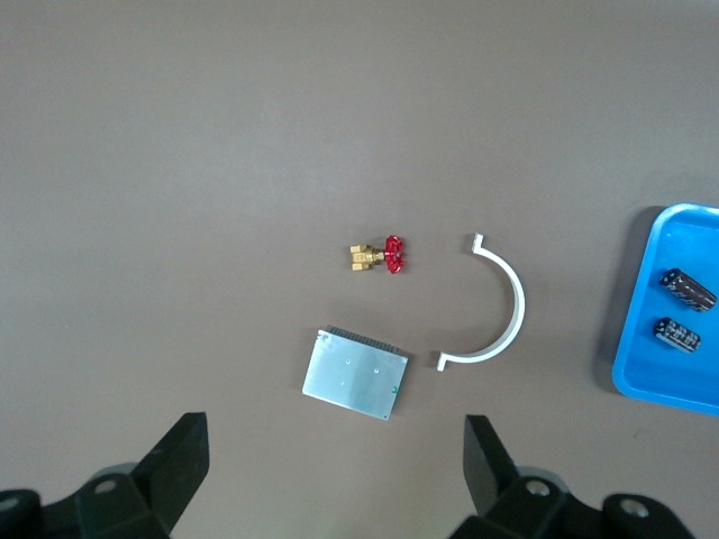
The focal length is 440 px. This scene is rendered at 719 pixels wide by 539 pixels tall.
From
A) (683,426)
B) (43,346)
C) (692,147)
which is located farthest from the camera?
(43,346)

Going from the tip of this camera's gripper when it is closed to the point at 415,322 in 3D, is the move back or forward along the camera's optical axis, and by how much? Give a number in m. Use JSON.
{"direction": "forward", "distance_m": 0.467}

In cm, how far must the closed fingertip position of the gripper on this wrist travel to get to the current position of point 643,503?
10.1

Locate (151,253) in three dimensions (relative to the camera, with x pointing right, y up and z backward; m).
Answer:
(-0.325, 0.032, -0.663)

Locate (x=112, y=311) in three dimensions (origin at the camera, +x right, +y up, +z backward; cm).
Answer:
(-39.5, -5.9, -68.3)

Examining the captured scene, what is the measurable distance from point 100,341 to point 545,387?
68.8cm

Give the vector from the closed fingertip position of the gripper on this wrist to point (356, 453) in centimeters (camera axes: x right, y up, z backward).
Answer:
(0.0, -21.2, -50.3)

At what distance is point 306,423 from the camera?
67.0cm

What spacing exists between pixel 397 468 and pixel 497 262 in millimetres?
348

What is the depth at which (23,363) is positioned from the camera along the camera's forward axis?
0.713 m

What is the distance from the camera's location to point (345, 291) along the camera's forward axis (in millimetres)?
637

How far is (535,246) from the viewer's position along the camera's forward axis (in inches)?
23.55

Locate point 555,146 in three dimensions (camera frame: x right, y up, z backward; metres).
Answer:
(0.257, 0.171, -0.578)

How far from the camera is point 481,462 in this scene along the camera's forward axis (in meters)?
0.126

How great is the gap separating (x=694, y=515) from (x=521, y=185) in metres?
0.534

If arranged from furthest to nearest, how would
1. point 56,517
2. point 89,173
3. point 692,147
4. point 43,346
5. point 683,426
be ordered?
point 43,346 > point 89,173 > point 683,426 > point 692,147 > point 56,517

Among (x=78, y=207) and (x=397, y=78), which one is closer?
(x=397, y=78)

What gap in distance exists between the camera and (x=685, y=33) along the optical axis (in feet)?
1.786

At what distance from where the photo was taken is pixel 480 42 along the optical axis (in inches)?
22.53

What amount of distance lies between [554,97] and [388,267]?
315 mm

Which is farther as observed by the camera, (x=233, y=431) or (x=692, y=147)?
(x=233, y=431)

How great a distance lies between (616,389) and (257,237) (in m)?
0.557

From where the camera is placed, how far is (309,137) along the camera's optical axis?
2.014 feet

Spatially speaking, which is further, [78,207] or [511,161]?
[78,207]

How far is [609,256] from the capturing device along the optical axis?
0.589 metres

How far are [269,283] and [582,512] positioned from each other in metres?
0.580

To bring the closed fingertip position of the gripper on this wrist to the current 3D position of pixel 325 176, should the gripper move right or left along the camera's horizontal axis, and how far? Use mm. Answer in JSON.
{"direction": "left", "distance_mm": 43}
